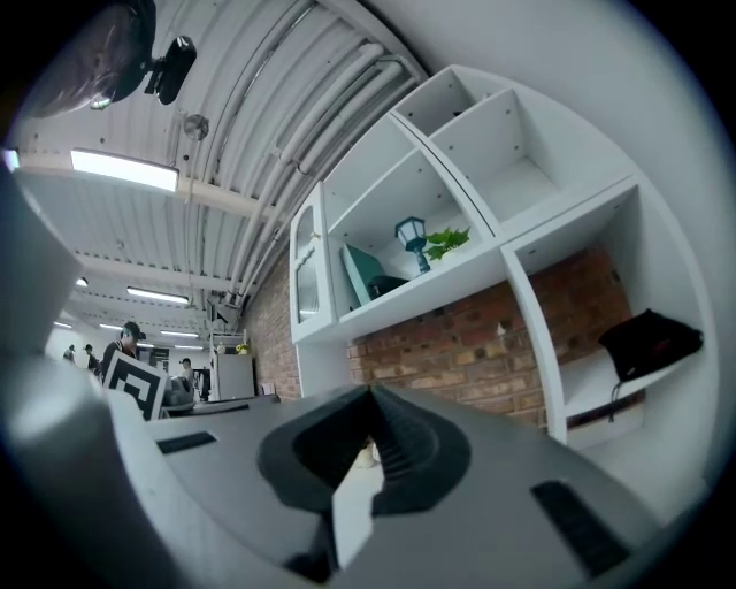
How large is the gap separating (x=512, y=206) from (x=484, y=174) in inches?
5.25

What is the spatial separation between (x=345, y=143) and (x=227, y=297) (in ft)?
10.09

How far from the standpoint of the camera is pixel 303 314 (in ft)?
2.00

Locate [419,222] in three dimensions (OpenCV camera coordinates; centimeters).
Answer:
(12.0, -17.4, 38.5)

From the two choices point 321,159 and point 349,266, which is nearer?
point 349,266

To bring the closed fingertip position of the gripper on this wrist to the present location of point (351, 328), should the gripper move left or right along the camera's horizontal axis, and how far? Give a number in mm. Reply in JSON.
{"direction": "left", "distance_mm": 48}

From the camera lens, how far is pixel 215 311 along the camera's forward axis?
2936mm

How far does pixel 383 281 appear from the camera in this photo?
0.38 m

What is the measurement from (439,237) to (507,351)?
1.256 ft

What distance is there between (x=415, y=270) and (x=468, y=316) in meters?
0.23

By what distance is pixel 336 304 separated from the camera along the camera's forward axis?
0.48m

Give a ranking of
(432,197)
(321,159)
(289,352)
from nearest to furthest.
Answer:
(432,197) < (321,159) < (289,352)

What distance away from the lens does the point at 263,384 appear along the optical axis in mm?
1615

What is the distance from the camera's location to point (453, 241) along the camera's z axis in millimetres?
329

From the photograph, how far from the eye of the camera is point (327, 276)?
1.636 ft

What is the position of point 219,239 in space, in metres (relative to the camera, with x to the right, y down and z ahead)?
(-2.043, -0.766, 1.880)

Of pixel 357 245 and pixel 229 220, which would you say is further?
pixel 229 220

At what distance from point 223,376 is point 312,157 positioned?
269.3 cm

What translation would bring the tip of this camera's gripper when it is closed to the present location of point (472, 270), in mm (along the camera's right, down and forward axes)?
(196, -99, 182)

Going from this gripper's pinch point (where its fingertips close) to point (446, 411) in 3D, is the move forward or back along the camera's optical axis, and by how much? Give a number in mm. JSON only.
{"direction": "back", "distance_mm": 42}

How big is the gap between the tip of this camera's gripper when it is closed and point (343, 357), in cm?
69.1

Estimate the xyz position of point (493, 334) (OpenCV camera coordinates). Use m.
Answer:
(0.372, 0.114, 0.443)

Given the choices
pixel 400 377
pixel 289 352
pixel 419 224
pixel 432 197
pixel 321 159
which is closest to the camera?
pixel 419 224

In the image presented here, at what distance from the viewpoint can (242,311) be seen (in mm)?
3295

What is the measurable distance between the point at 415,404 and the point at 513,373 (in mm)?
525

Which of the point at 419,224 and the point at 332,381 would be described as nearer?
the point at 419,224

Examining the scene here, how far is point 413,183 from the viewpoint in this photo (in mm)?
435
